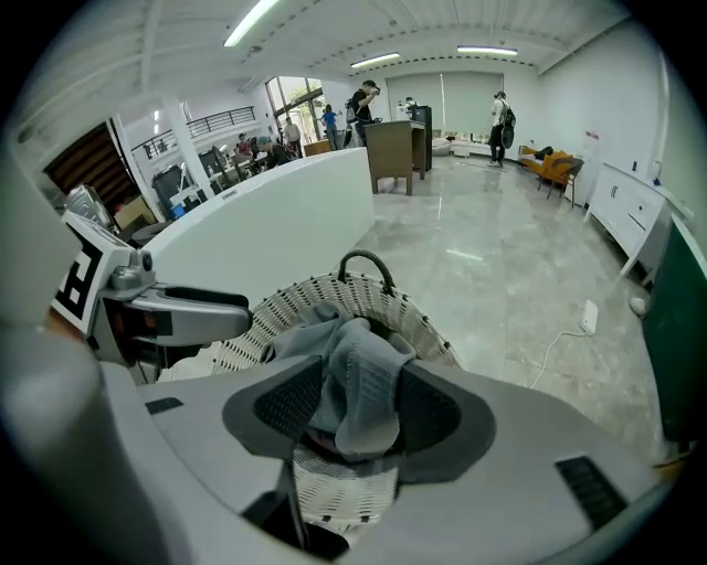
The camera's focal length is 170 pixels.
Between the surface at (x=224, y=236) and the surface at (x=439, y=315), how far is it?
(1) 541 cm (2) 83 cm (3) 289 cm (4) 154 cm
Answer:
2
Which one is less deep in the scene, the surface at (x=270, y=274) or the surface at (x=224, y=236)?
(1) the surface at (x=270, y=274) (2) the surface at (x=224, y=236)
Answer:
2
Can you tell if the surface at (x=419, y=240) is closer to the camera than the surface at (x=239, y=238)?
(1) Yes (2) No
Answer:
2
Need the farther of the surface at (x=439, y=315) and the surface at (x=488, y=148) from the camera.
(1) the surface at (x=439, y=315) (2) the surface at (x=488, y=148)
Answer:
2
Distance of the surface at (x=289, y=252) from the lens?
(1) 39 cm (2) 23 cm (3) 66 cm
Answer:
3
